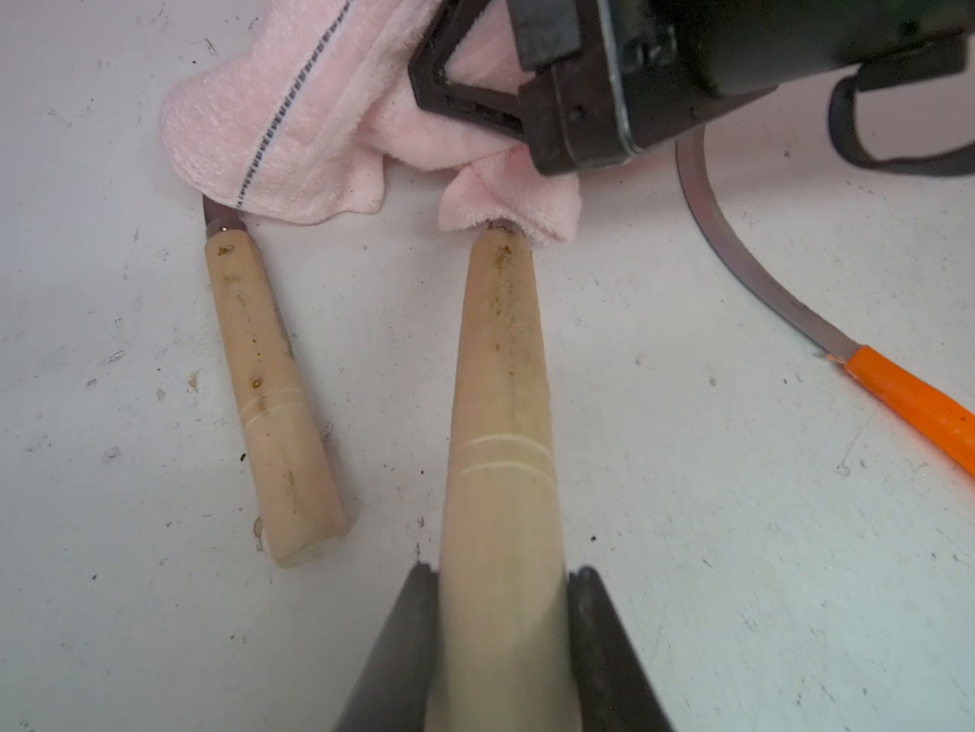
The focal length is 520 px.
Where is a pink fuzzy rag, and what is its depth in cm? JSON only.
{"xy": [283, 128], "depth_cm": 19.6}
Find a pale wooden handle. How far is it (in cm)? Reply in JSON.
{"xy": [303, 515], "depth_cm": 15.9}
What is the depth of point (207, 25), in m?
0.308
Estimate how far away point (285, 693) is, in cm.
15.8
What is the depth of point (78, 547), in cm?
17.4
